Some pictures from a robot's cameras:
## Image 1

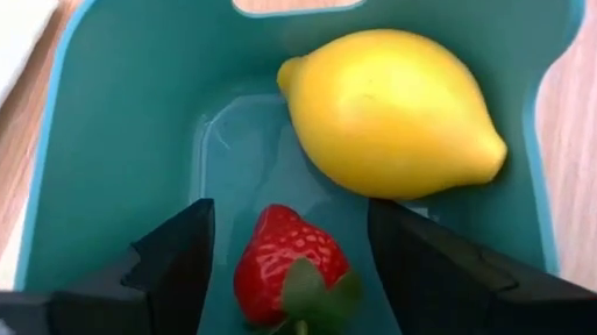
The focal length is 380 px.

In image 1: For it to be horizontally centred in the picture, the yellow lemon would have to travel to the left.
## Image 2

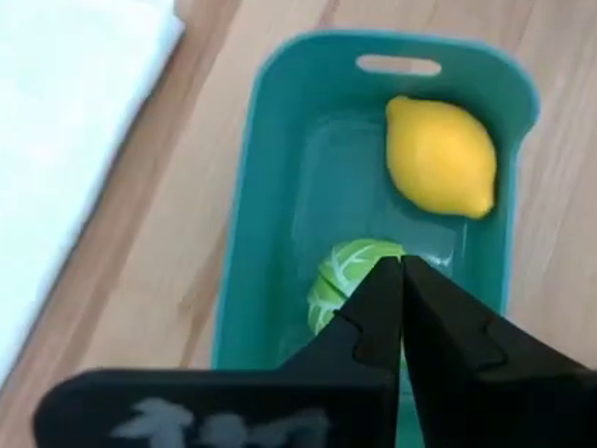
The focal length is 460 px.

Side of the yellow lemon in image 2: right.
